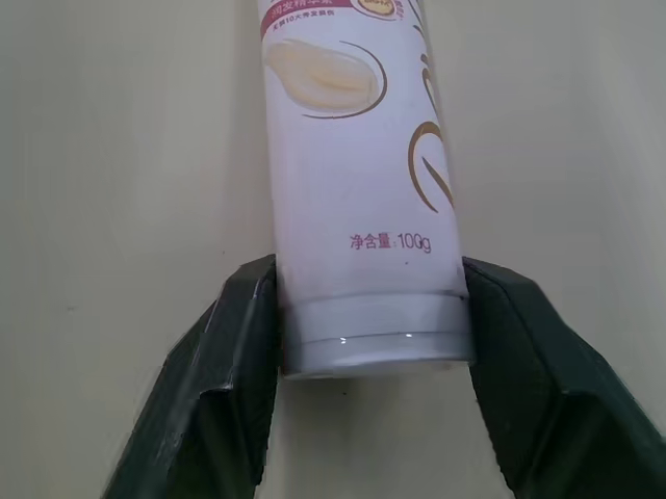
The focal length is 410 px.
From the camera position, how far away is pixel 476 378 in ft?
0.267

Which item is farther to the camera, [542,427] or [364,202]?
[364,202]

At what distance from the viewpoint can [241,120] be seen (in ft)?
0.388

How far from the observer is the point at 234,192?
0.362 ft

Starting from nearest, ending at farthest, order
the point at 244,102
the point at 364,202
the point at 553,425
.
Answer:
the point at 553,425 → the point at 364,202 → the point at 244,102

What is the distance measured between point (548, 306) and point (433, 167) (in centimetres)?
3.9

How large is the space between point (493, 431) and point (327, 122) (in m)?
0.071

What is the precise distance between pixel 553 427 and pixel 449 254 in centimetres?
3.7

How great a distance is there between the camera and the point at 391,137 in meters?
0.090

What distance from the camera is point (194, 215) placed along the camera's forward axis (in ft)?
0.355

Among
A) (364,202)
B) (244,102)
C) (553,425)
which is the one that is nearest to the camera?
(553,425)

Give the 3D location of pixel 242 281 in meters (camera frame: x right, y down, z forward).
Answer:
(-0.016, 0.006, 0.078)

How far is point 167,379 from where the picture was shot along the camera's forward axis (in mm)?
61

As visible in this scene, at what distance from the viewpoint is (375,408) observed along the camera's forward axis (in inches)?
3.66

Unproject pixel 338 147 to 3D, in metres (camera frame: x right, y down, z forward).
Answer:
(0.002, -0.022, 0.088)

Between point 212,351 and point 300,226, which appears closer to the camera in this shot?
point 212,351

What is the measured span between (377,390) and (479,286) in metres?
0.034

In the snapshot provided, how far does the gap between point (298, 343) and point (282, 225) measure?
0.086ft

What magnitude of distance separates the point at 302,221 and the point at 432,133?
38mm

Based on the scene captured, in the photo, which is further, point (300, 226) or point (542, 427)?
point (300, 226)

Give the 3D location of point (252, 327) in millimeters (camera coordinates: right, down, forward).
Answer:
(-13, 13, 68)

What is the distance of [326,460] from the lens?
8.9 centimetres

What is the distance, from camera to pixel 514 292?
0.239ft
